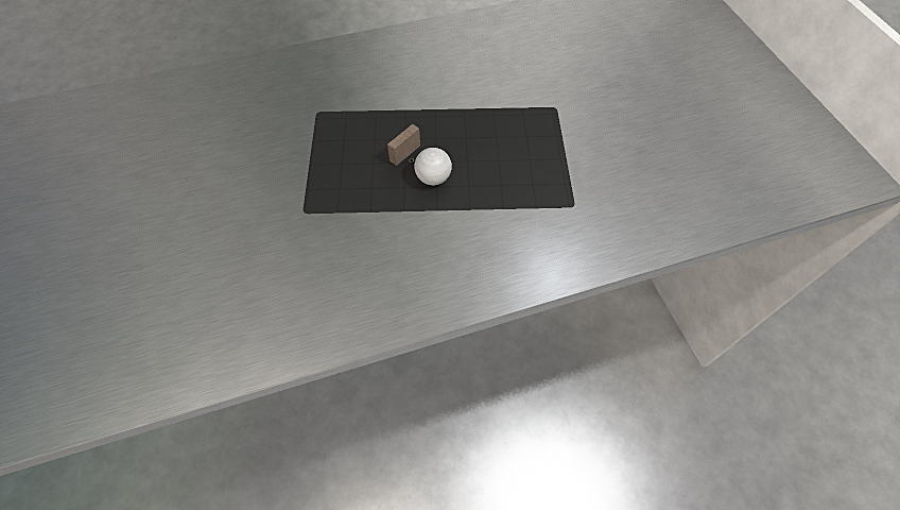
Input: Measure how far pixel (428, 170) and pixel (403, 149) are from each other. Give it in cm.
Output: 9.0
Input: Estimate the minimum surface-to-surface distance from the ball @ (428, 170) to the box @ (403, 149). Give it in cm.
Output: 3.9
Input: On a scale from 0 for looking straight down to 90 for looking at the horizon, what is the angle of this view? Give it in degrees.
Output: 31
